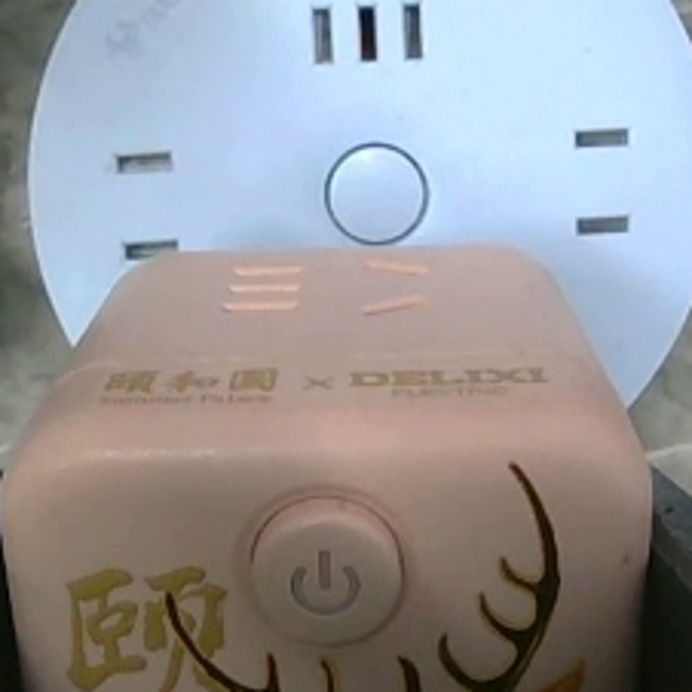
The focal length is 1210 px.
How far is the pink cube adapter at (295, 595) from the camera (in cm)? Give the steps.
Physical size ≈ 5.4 cm
Edges: (12, 604), (637, 586)
Size in pixels = sqrt((637 - 12)^2 + (604 - 586)^2) = 625 px
Depth = focal length * physical size / size in pixels = 1210 * 5.4 / 625 = 10.5 cm
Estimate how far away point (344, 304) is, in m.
0.127
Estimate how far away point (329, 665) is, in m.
0.104
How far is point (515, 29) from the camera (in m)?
0.170
